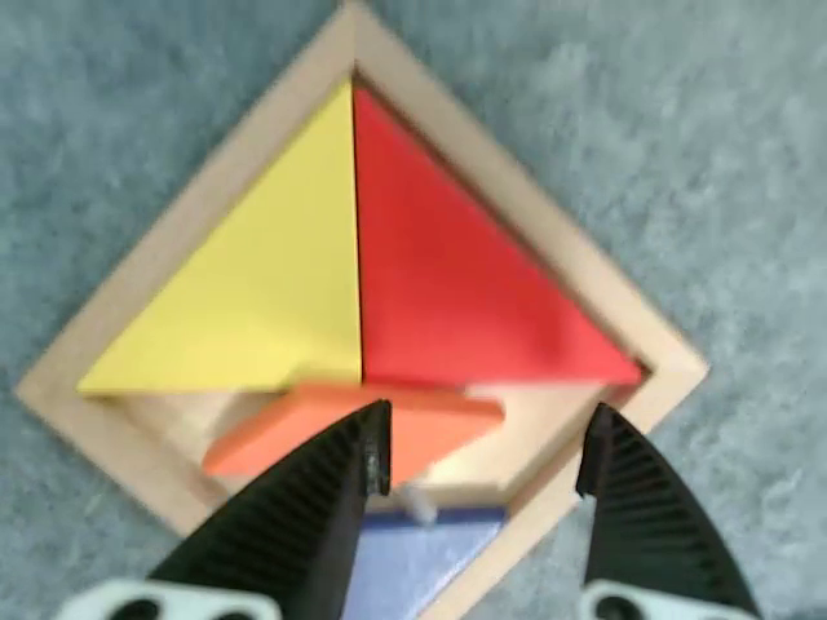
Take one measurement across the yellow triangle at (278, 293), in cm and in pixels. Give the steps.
Actual size ~ 4.6 cm
Edges: (211, 234), (360, 366)
Size in the image = sqrt((360 - 211)**2 + (366 - 234)**2) = 199 px
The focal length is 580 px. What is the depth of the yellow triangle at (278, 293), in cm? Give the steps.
Distance from the camera = focal length * actual size / size in the image = 580 * 4.6 / 199 = 13.4 cm
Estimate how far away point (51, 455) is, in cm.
15.0
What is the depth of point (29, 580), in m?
0.154
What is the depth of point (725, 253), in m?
0.150
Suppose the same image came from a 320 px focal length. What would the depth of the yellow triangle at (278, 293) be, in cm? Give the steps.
Distance from the camera = focal length * actual size / size in the image = 320 * 4.6 / 199 = 7.4 cm
